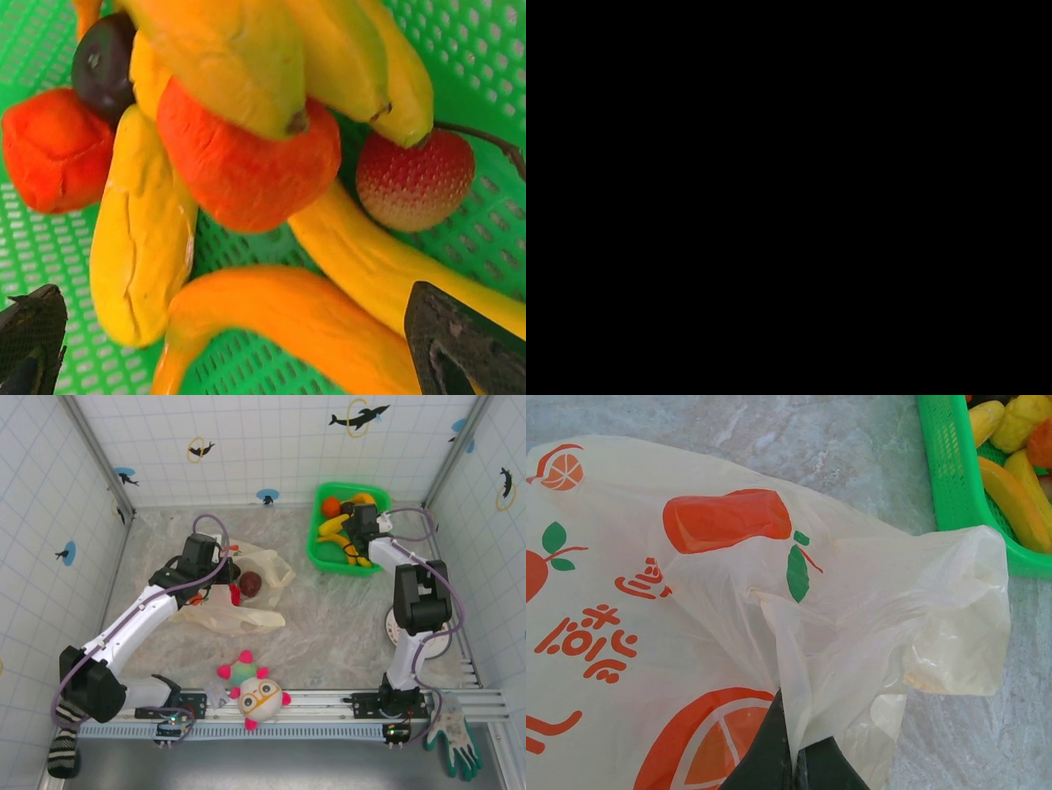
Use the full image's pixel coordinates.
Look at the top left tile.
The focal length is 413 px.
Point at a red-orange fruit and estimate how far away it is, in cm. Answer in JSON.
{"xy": [244, 168], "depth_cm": 11.2}
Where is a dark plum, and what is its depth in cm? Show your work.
Location: (103, 66)
Edges: (102, 117), (104, 17)
Size in the image = sqrt((104 - 102)^2 + (117 - 17)^2) = 100 px
True size: about 5.3 cm
Depth = focal length * true size / size in the image = 413 * 5.3 / 100 = 21.9 cm
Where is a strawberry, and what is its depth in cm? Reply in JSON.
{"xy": [412, 180], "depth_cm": 13.4}
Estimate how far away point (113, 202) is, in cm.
19.9
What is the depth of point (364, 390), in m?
0.134
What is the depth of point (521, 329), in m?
0.115
